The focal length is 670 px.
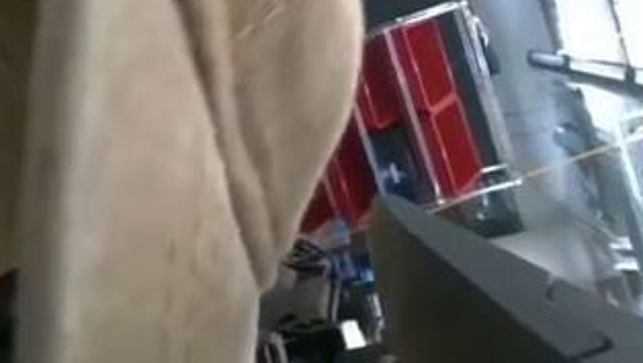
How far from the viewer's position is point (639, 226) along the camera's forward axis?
4.421 meters

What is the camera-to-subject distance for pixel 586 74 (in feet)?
13.902

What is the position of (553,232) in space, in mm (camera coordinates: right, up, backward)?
(1416, -304, -4513)

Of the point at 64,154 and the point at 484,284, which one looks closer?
the point at 64,154

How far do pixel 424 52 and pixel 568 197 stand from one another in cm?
125.4

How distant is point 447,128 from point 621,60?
104.2cm

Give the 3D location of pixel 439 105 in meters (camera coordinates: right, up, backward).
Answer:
(0.739, 0.499, -4.475)

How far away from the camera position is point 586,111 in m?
4.364

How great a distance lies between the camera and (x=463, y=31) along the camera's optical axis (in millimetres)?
4385

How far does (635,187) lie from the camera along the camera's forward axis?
438.6cm

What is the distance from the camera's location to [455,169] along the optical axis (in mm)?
4524

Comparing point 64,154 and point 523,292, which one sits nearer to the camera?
point 64,154

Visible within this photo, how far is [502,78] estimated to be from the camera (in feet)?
14.447

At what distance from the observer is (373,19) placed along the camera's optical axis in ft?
14.654

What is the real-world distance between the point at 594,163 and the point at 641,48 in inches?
29.44

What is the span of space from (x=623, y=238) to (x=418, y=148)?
1.303 meters

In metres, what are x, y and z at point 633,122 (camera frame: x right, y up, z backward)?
(1.820, 0.369, -4.301)

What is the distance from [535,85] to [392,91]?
86.4cm

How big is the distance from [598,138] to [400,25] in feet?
4.506

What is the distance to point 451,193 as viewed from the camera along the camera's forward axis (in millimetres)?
4553
